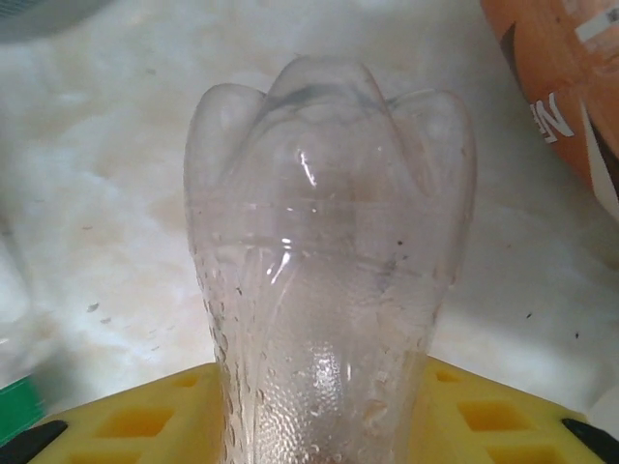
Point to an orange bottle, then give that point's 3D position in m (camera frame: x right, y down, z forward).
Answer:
(552,87), at (0.063, -0.038, 0.097)

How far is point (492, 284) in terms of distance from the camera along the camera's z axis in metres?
0.129

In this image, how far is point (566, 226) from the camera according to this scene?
12.4cm

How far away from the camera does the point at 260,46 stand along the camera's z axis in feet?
0.492

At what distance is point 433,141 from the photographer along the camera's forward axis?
13.1cm

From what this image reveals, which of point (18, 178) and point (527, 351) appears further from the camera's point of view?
point (18, 178)

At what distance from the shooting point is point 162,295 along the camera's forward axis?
0.523 ft

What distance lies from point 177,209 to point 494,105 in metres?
0.126

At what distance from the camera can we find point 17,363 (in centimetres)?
17.7

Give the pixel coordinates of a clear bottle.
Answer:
(324, 242)

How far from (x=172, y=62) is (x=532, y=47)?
5.25 inches

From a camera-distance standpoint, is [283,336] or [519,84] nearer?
[283,336]

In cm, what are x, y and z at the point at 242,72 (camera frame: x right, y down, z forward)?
(-2.7, -6.6, 15.2)

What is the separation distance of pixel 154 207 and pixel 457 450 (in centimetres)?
14.4

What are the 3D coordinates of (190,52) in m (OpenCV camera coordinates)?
(-0.050, -0.076, 0.157)

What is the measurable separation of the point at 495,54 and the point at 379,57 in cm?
4.0

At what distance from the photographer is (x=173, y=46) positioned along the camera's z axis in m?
0.159

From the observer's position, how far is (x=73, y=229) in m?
0.170

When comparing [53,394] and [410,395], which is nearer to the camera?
[410,395]
